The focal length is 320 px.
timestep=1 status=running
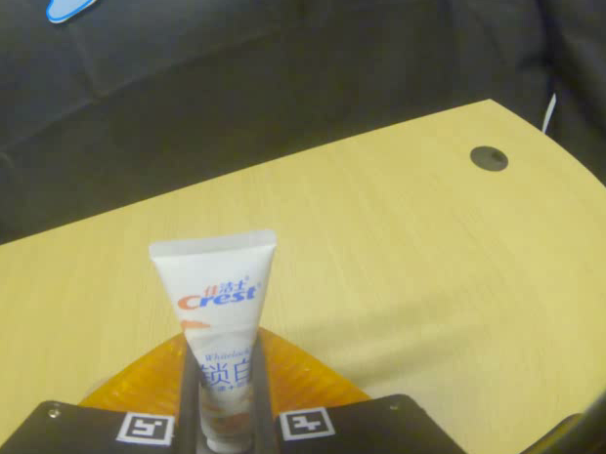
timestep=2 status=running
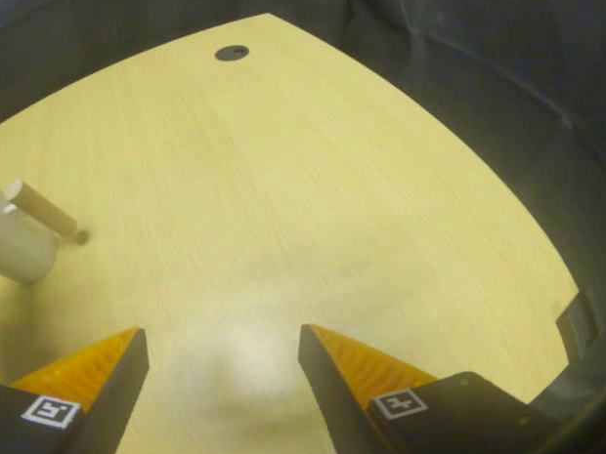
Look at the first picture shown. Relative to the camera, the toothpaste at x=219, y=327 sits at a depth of 0.109 meters.
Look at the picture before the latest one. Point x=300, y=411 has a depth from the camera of 0.082 meters.
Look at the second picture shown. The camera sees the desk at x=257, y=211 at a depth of 0.274 meters.
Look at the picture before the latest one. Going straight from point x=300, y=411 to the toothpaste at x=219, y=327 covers 0.048 meters.
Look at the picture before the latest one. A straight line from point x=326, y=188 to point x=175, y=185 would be 0.264 meters long.
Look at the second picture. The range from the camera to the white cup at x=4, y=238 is 0.172 meters.
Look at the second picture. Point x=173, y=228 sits 0.264 meters from the camera.
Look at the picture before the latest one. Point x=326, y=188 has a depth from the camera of 0.397 meters.
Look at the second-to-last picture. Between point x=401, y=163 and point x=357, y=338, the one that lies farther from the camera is point x=401, y=163.
